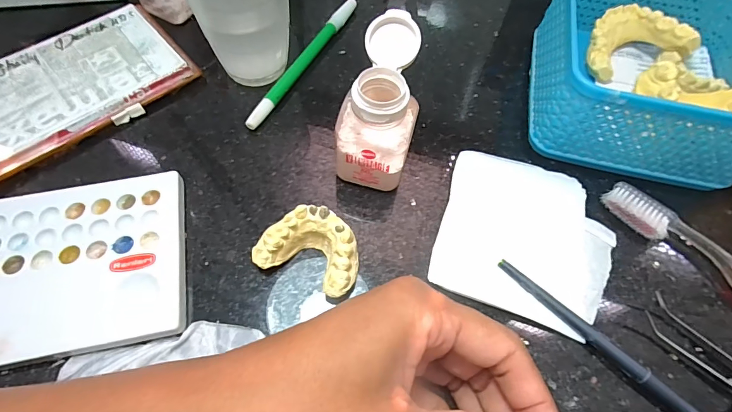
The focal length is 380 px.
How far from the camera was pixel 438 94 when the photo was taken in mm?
279

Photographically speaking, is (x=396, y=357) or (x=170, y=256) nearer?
(x=396, y=357)

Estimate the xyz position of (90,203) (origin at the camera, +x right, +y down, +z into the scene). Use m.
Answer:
(-0.156, -0.001, 0.213)

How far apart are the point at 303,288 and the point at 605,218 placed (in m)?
0.187

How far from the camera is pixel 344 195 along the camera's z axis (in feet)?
0.783

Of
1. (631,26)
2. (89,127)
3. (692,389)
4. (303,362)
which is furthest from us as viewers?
(631,26)

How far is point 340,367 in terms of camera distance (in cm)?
13.1

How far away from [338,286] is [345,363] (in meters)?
0.068

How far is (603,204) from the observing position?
24.3 cm

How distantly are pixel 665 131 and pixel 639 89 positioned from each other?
4.4cm

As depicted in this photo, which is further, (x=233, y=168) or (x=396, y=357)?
(x=233, y=168)

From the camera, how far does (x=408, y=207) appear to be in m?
0.237

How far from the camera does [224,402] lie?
12.3cm

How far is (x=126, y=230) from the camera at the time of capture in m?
0.208

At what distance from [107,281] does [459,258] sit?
188 millimetres

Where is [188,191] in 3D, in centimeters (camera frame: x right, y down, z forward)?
(-11.0, -0.9, 23.3)

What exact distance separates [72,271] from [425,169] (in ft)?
0.678

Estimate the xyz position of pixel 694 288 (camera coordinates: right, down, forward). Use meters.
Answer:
(0.184, 0.046, 0.223)

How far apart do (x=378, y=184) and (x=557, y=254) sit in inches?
4.32

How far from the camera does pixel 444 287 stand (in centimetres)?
21.2

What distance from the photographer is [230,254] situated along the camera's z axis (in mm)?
217

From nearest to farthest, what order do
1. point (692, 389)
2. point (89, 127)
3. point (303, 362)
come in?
point (303, 362)
point (692, 389)
point (89, 127)

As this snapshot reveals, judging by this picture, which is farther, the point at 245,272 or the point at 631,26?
the point at 631,26
